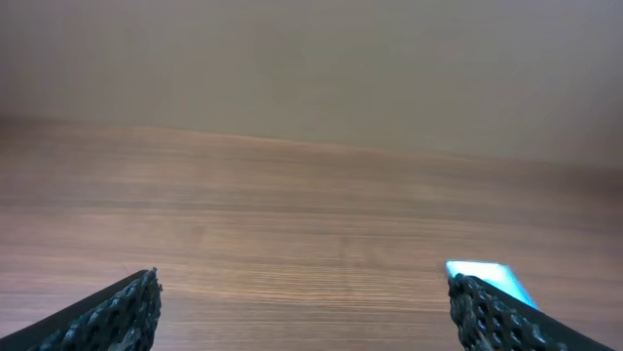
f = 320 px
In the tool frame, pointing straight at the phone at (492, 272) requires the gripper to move down.
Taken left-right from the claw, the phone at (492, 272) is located 20.3 cm to the right.
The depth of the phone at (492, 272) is 35.2 cm.
